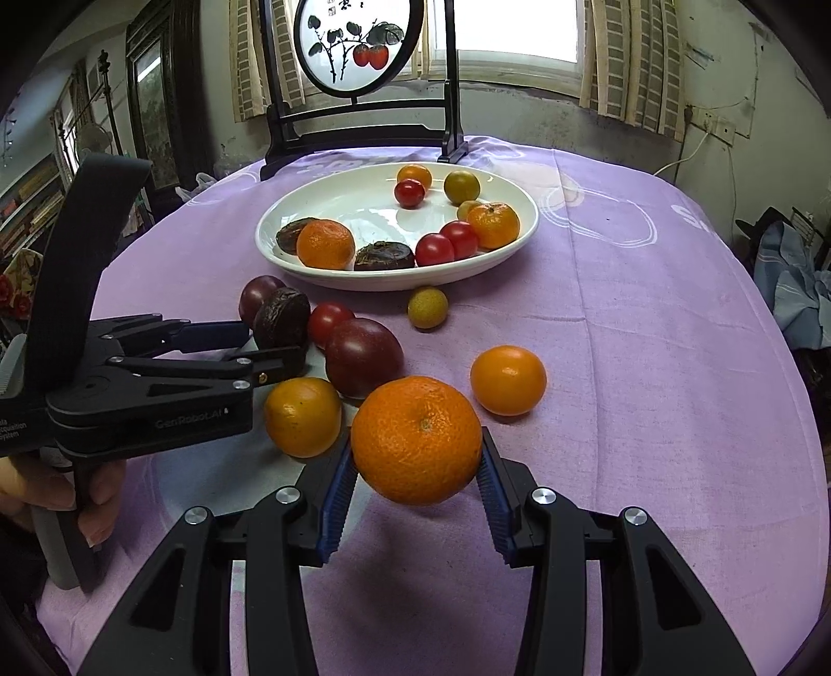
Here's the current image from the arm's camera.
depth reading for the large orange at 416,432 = 97 millimetres.
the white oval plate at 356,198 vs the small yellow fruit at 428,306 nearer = The small yellow fruit.
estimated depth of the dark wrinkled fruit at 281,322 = 165 millimetres.
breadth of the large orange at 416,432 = 43 millimetres.
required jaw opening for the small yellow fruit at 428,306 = 24 millimetres.
